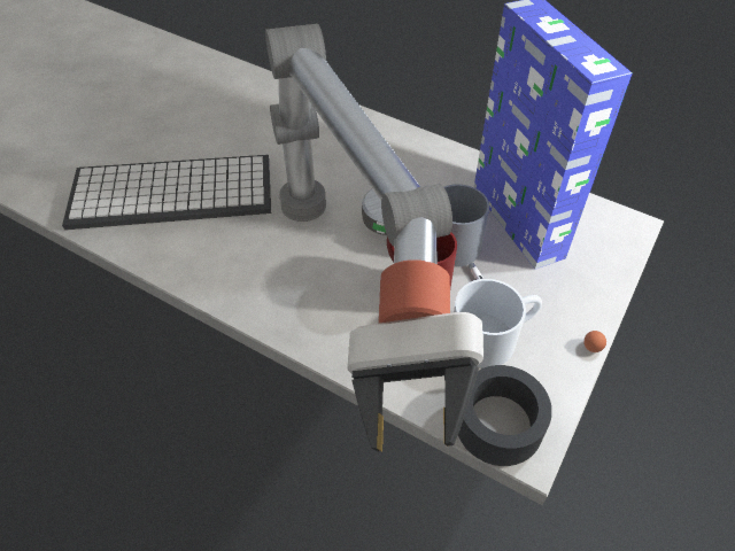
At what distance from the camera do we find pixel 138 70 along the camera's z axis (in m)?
1.246

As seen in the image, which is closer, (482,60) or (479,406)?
(479,406)

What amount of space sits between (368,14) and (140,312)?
67.54 inches

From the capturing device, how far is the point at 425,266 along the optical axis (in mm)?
566

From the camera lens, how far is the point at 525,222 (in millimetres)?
904

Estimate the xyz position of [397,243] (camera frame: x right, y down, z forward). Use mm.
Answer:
(29, -30, 603)

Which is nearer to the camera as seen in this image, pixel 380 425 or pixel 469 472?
pixel 380 425

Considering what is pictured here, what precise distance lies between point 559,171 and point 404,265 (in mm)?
326

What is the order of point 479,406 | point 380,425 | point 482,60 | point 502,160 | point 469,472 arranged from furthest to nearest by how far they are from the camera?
point 482,60
point 469,472
point 502,160
point 479,406
point 380,425

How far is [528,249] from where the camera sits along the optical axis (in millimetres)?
919

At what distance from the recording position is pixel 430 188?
2.027ft

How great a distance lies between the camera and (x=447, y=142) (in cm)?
111.0

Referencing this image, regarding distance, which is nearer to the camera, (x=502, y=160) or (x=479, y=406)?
(x=479, y=406)

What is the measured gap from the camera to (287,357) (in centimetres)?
82.6

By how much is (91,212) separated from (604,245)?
2.543 ft

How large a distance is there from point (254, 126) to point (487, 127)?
433mm

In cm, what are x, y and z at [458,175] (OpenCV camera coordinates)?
(15.3, -16.9, 105.5)

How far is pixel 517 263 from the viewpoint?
927 mm

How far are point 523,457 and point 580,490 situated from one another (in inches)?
30.82

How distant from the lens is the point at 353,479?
1.412 meters

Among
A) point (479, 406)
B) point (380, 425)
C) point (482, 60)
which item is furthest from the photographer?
point (482, 60)

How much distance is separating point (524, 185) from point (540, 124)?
0.344ft

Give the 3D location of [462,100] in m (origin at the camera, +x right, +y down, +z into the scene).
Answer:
(0.354, -0.654, 2.344)
